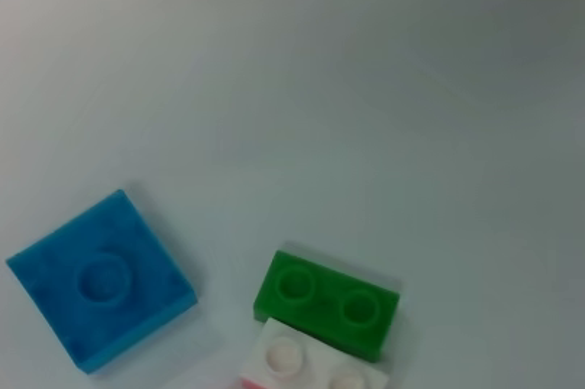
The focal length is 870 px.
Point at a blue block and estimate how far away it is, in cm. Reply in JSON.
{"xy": [103, 281], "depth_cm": 20.3}
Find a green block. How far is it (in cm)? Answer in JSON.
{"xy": [338, 308], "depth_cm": 20.0}
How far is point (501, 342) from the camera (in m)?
0.206
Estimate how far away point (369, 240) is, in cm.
21.3
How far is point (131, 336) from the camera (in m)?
0.199
